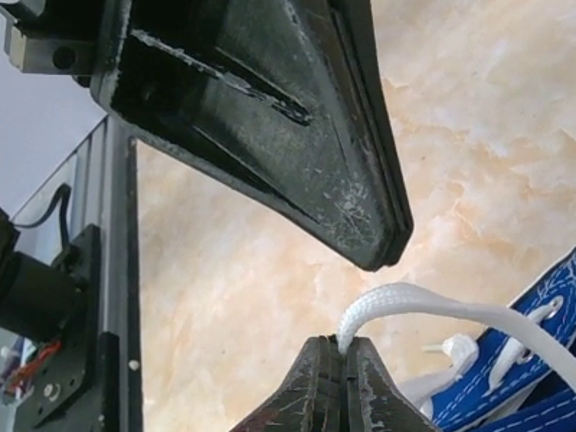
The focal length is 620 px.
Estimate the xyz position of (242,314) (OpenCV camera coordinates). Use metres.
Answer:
(-0.027, 0.061, 0.389)

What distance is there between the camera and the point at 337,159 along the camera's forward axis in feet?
0.461

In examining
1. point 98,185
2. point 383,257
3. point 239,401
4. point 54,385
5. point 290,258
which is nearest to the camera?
point 383,257

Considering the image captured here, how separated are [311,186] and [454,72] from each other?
246 millimetres

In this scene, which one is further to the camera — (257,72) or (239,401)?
(239,401)

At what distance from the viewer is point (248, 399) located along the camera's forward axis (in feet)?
1.128

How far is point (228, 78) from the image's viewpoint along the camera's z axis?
15.3cm

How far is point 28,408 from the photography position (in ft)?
1.706

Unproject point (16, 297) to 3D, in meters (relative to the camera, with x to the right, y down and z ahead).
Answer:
(-0.211, 0.065, 0.511)

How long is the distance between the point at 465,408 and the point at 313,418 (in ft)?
0.396

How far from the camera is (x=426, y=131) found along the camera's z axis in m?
0.351

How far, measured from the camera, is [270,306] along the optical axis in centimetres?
37.3

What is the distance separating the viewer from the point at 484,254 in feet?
0.909

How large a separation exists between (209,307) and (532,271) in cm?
23.0

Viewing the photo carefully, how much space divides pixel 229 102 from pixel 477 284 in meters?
0.161

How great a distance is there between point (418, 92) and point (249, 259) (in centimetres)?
15.1

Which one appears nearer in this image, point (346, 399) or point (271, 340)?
point (346, 399)

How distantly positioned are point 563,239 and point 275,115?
0.522 feet

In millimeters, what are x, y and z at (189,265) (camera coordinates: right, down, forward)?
(-71, 37, 468)

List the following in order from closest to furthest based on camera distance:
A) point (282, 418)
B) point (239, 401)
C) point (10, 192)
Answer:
1. point (282, 418)
2. point (239, 401)
3. point (10, 192)

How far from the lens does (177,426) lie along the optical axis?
377mm

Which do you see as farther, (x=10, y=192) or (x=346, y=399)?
(x=10, y=192)

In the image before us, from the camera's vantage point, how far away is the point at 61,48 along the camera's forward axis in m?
0.162
